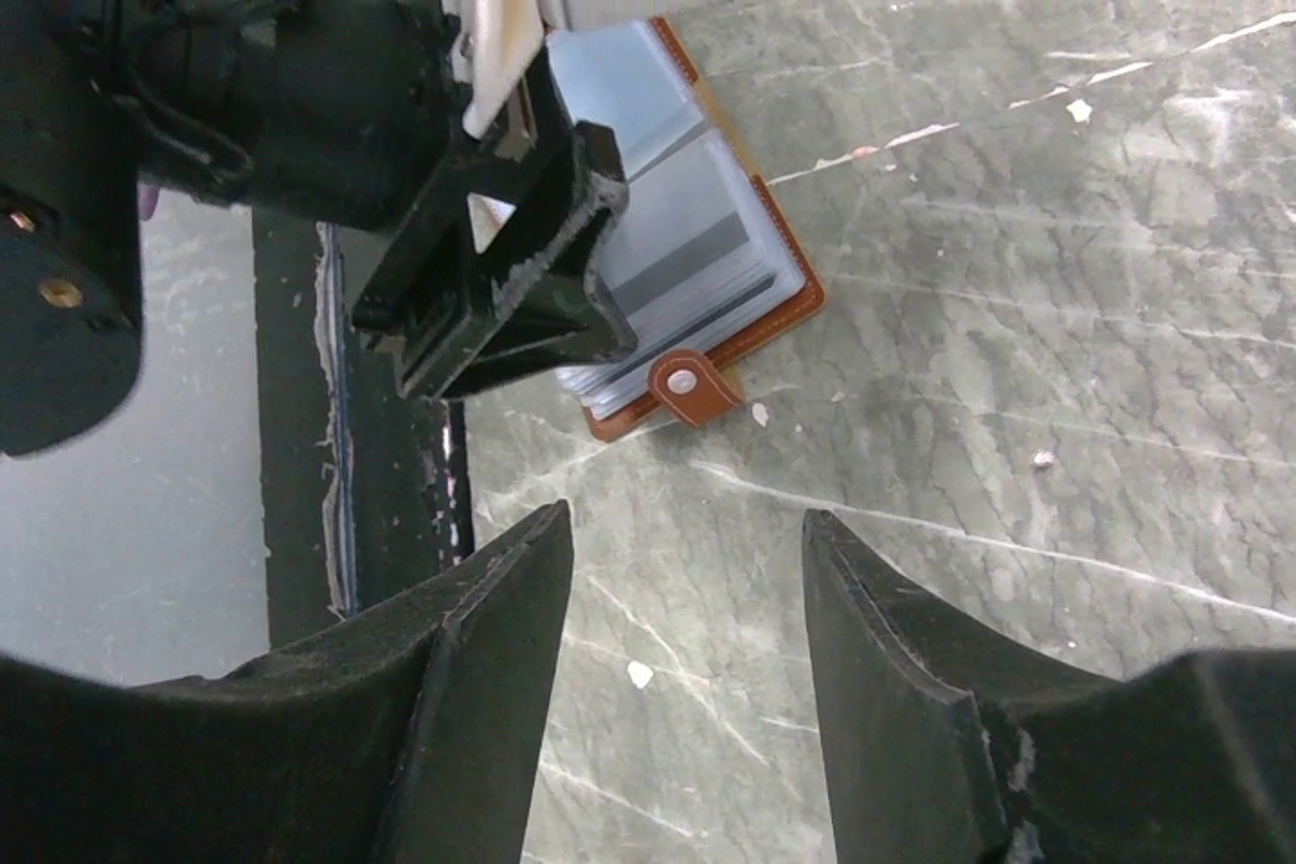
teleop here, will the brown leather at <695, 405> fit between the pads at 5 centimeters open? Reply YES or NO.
YES
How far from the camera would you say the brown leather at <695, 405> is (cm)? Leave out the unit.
26.6
